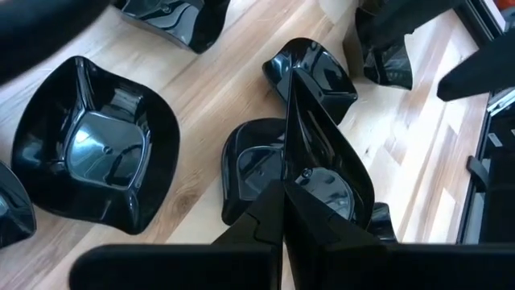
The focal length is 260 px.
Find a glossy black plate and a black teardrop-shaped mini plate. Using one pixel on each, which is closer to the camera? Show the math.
Glossy black plate: pixel (95, 147), depth ≈ 16.9 cm
Black teardrop-shaped mini plate: pixel (302, 56), depth ≈ 24.8 cm
Compare the depths: 16.9 < 24.8
Answer: glossy black plate
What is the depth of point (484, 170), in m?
0.420
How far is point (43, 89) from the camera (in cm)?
15.3
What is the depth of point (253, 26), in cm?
26.0
